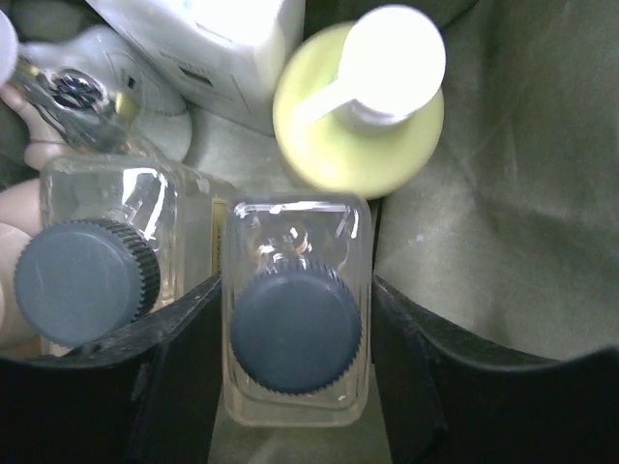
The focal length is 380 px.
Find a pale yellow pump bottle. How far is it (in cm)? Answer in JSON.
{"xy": [358, 106], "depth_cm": 11.7}
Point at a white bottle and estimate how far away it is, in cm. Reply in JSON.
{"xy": [224, 50], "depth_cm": 12.5}
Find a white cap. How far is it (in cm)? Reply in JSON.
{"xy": [15, 331], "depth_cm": 12.7}
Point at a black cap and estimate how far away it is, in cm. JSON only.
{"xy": [87, 275], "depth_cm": 9.7}
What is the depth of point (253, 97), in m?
0.172
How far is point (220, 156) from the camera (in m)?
0.269
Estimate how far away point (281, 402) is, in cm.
11.5
